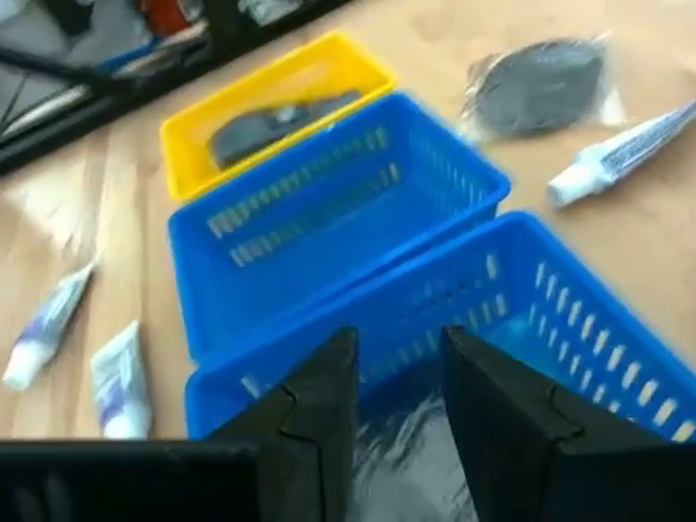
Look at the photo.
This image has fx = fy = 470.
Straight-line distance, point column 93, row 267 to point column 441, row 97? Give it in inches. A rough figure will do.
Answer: 12 in
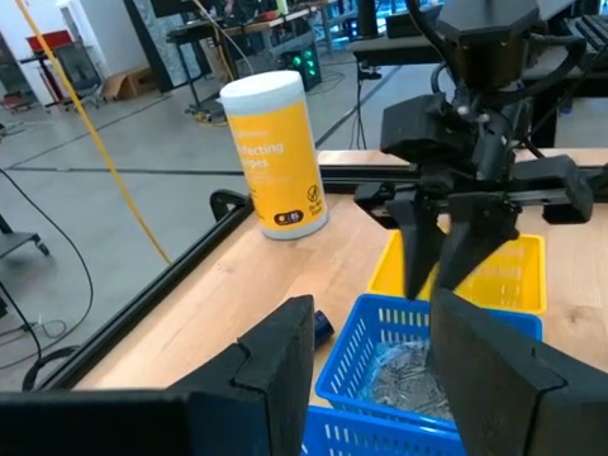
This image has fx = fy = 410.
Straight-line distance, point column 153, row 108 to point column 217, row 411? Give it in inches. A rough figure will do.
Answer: 257 in
